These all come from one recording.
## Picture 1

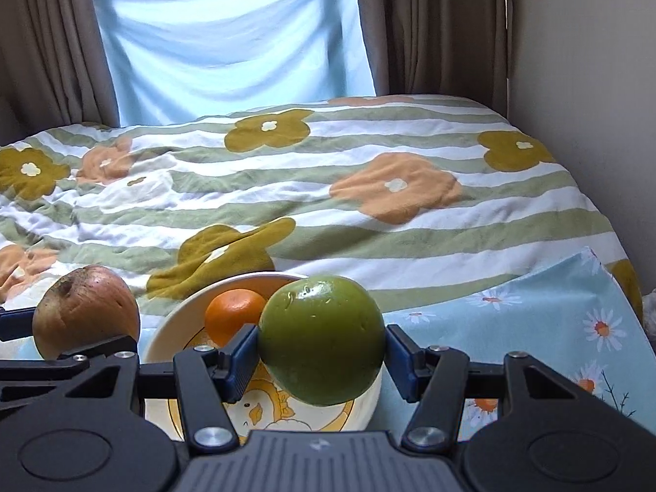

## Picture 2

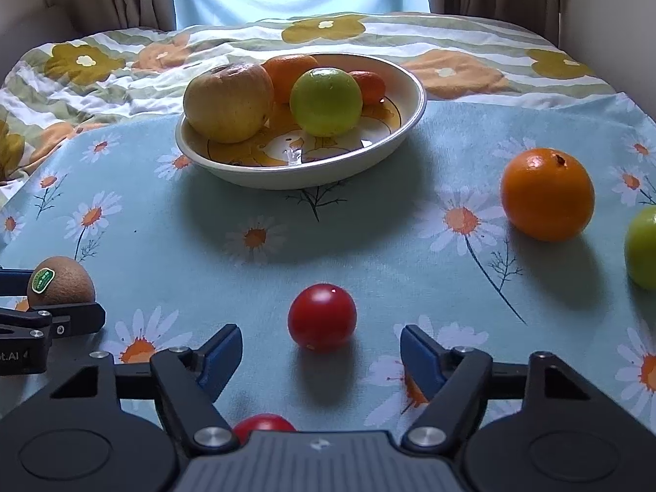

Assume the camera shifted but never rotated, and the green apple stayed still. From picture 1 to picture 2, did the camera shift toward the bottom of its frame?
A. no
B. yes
B. yes
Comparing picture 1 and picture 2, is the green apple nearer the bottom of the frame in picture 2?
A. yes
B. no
B. no
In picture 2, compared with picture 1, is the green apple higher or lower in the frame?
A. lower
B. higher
B. higher
